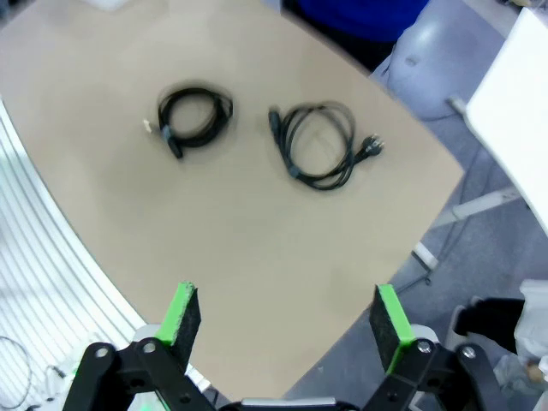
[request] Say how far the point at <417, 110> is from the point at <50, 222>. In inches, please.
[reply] Straight line: 71.4 inches.
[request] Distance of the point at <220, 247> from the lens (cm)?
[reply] 46.1 centimeters from the camera.
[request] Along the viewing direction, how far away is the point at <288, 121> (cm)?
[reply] That's 50.9 centimeters.
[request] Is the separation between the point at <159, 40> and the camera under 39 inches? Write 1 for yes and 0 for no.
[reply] 1
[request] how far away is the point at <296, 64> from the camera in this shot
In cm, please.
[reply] I'd estimate 55.6 centimeters.
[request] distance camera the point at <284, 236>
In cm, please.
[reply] I'd say 47.6 centimeters.
